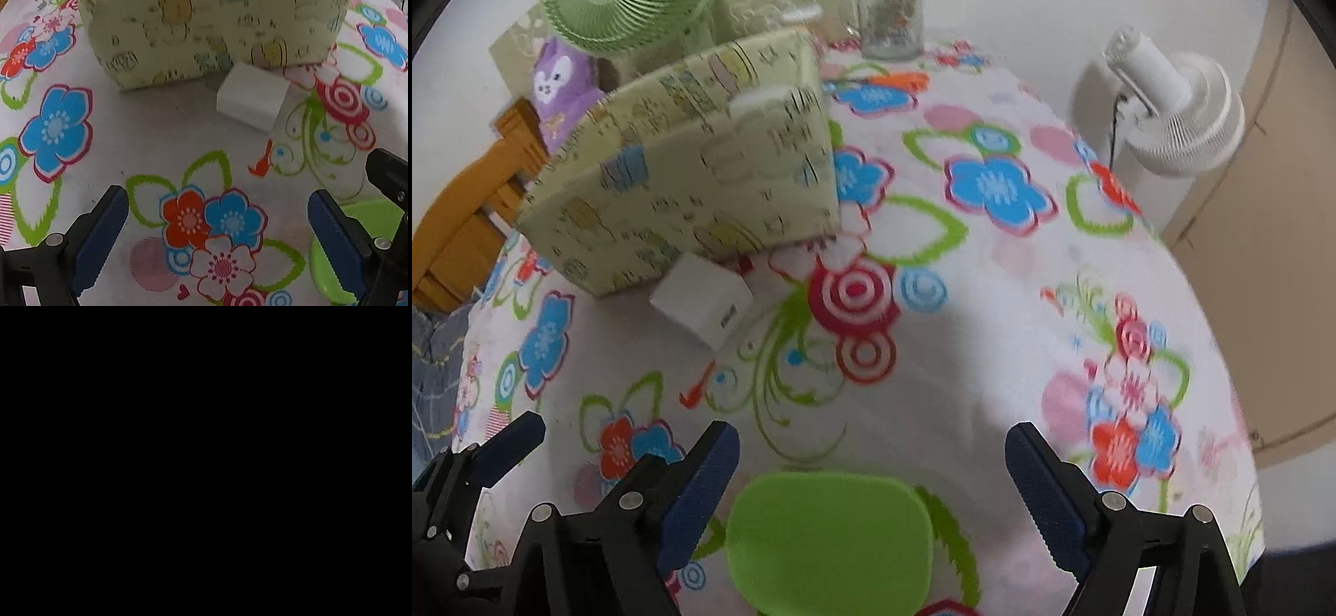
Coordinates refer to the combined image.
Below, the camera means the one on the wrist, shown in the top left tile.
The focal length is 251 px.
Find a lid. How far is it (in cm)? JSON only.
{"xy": [323, 270], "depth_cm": 13.1}
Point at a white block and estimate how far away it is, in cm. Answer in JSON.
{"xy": [251, 96], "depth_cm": 17.6}
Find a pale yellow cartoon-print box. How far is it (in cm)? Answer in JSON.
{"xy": [213, 14], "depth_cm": 15.0}
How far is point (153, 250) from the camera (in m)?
0.143
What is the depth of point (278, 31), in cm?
17.3
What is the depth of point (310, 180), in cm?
16.8
